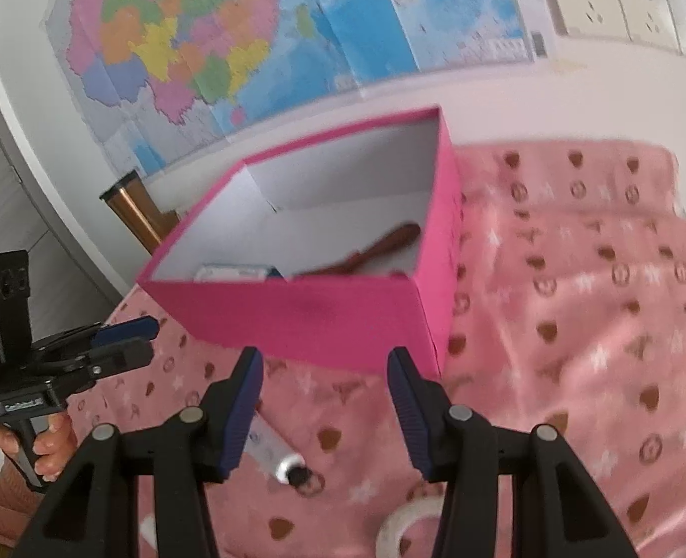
Looking at this photo, what's the depth of the surface at (442, 255)? Use centimeters.
=> Around 19.6 cm.
Which has the lower depth value, the surface at (356, 47) or the surface at (158, 165)?
=> The surface at (356, 47).
Depth-wise, which is further back, the surface at (263, 164) or the surface at (312, 317)?
=> The surface at (263, 164).
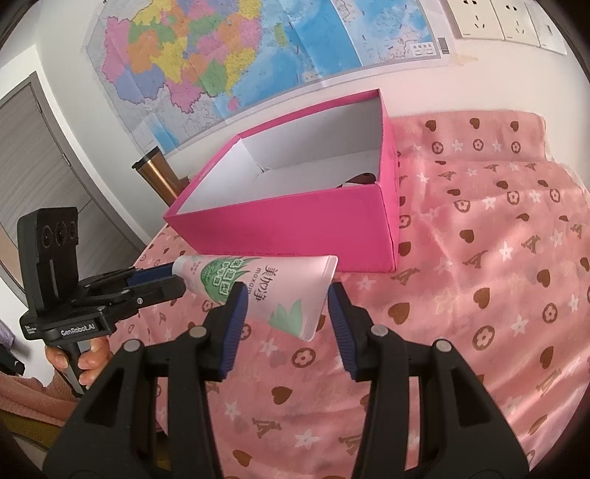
Looking at this photo, what's the depth of the surface at (435, 336)? Use centimeters.
=> Around 13.6 cm.
Which has the lower depth value, the surface at (308, 326) or the surface at (312, 112)?
=> The surface at (308, 326).
Depth-wise, which is further back, the surface at (479, 232) or the surface at (146, 133)?
=> The surface at (146, 133).
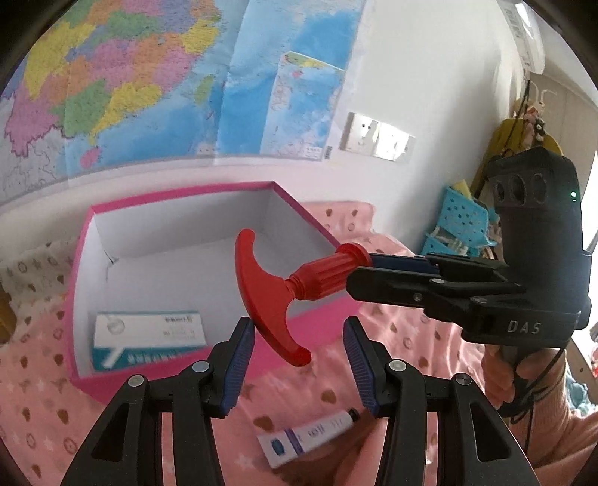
Looking at this photo, what's the depth of the surface at (179, 140)? Use centimeters.
=> Around 26.4 cm.
Which has the lower depth value, the surface at (403, 229) or the surface at (350, 277)?
=> The surface at (350, 277).
Depth-wise, which is further back, the surface at (149, 369) or the surface at (240, 92)?
=> The surface at (240, 92).
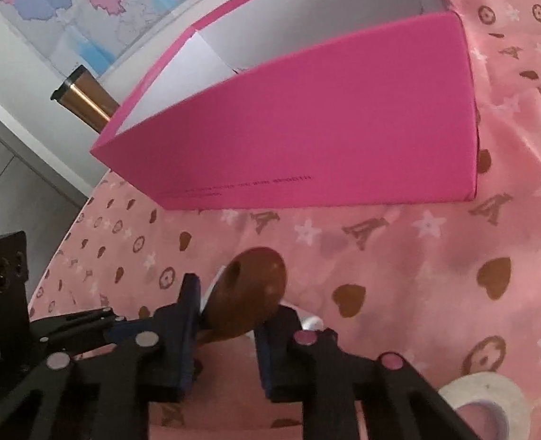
Looking at this photo, what's the depth of the surface at (454, 202)? Use centimeters.
=> Around 14.1 cm.
Which has the lower depth value, the surface at (234, 64) or the surface at (249, 423)?
=> The surface at (249, 423).
Depth-wise, which is further back, the surface at (142, 185) or the surface at (248, 98)?
=> The surface at (142, 185).
